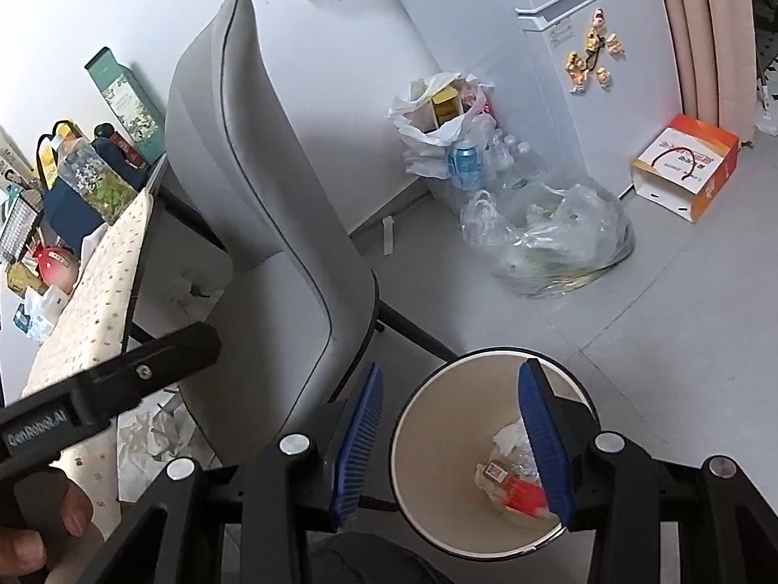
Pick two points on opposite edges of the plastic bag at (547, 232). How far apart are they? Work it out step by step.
Physical span ≈ 29.0 cm
Edge pixels: (533, 178), (563, 292)
Apparent span = √((563 − 533)² + (292 − 178)²) = 118 px
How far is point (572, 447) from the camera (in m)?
0.077
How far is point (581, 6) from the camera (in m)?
0.621
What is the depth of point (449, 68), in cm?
104.5
